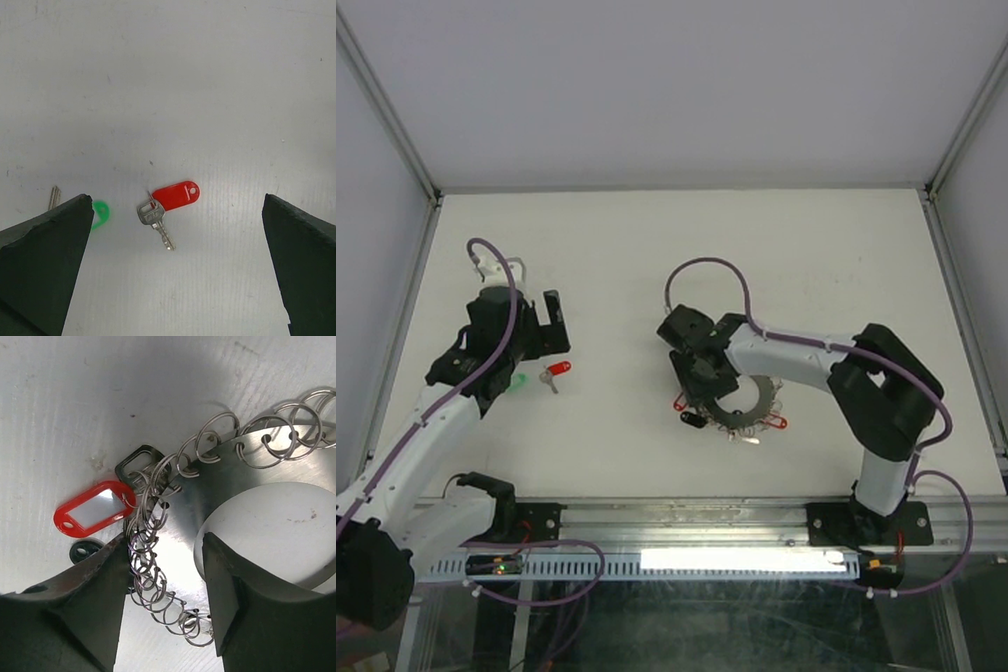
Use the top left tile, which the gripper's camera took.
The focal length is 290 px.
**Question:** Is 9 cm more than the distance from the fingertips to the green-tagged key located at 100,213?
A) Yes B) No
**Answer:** B

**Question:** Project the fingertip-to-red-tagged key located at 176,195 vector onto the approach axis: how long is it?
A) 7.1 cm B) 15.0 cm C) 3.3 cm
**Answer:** A

